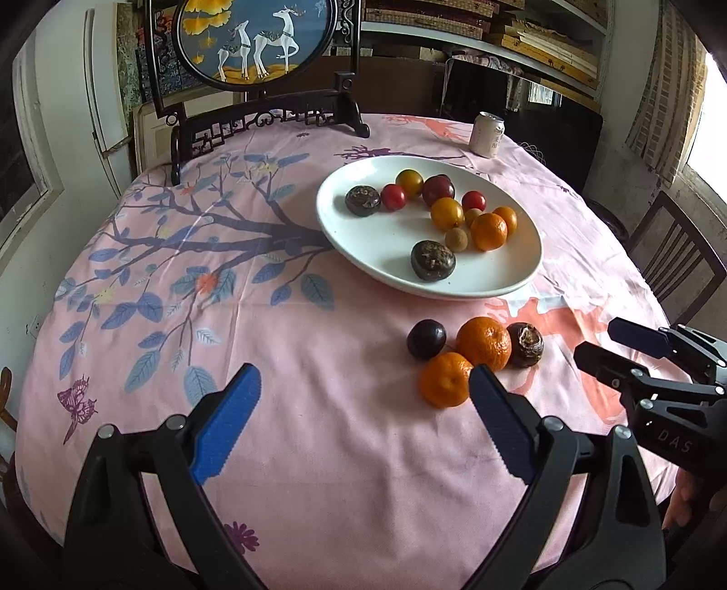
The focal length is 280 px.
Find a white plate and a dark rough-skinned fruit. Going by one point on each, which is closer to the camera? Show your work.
White plate: pixel (377, 242), depth ~ 27.7 cm
Dark rough-skinned fruit: pixel (427, 336), depth ~ 19.0 cm
Compare the depths: 19.0 < 27.7
Closer to the camera: dark rough-skinned fruit
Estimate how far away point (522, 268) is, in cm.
24.9
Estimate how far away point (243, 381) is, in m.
0.099
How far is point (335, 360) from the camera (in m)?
0.200
